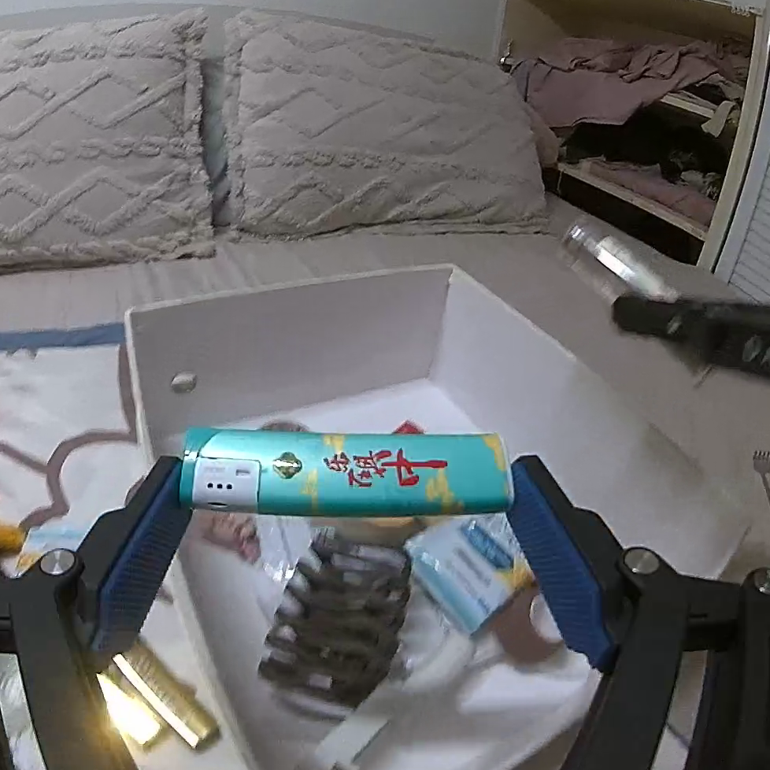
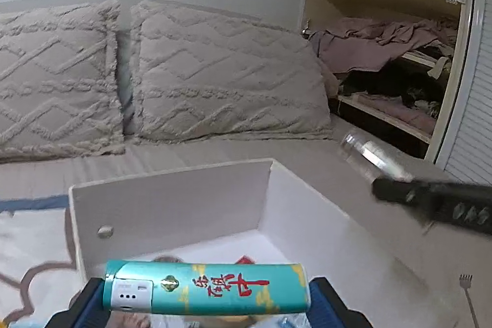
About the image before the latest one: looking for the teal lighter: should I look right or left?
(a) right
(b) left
(b) left

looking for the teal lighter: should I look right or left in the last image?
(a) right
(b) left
(b) left

